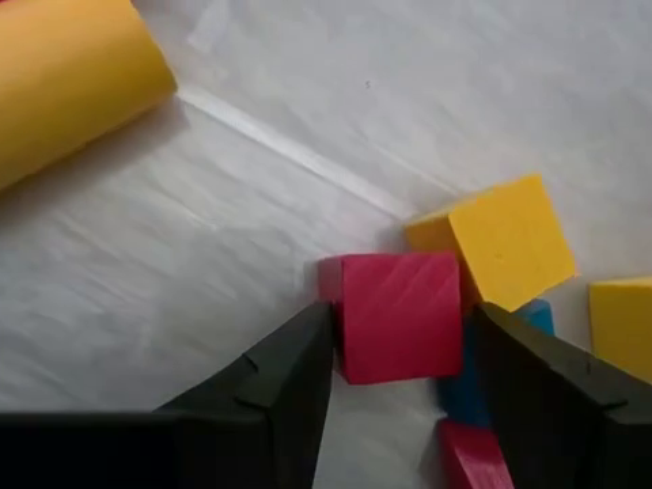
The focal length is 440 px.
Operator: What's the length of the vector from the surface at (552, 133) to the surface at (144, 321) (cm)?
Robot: 14.6 cm.
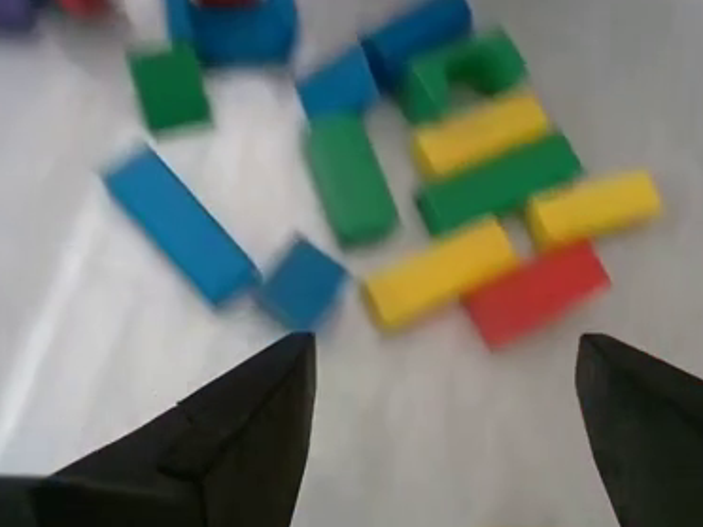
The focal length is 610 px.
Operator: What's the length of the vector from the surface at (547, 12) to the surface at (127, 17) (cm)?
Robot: 23.9 cm.
